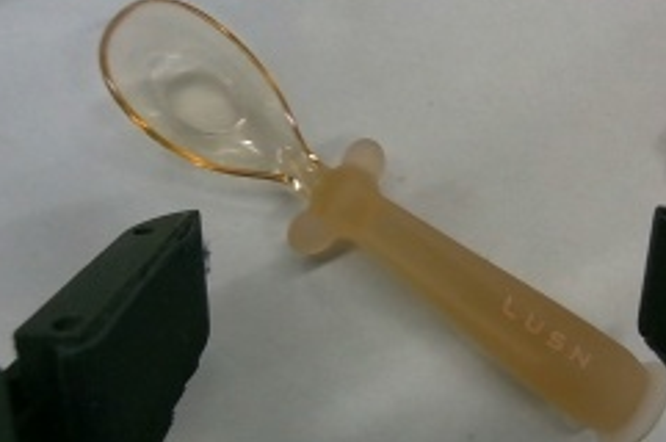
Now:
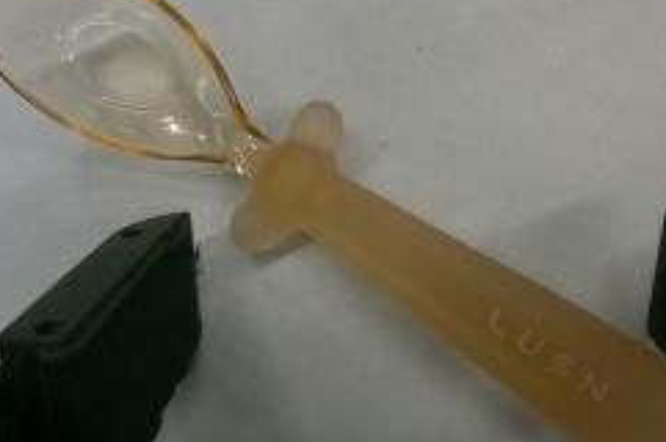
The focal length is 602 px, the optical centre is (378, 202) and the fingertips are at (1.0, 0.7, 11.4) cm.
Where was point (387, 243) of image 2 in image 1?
[418, 251]
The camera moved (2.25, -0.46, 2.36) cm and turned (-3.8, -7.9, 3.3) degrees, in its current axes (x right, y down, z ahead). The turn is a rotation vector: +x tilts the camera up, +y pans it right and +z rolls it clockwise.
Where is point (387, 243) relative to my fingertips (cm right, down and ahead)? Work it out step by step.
Match in image 1: (418, 251)
Lens distortion: small
Corrected for the turn = (418, 251) rotated by (3.8, 7.9, -3.3) degrees = (504, 207)
Shift in x = 504 - 387 = 117 px
Pixels from centre = 504 - 378 = 126 px
Depth = (focal length * move right - pixels from centre * move ahead) / shift = (602 * 2.25 - 126 * 2.36) / 117 = (1354.5 - 297.36) / 117 = 1057.14 / 117 = 9.0 cm
Right of the camera = (x - centre x) * depth / focal length = (387 - 378) * 9.0 / 602 = 0.1 cm
Down from the camera = (y - centre y) * depth / focal length = (243 - 202) * 9.0 / 602 = 0.6 cm
From the fingertips = (right, down, depth) - fingertips = (0.1, 0.6, 9.0) - (1.0, 0.7, 11.4) = (-0.9, -0.1, -2.4) cm
Between the fingers? yes
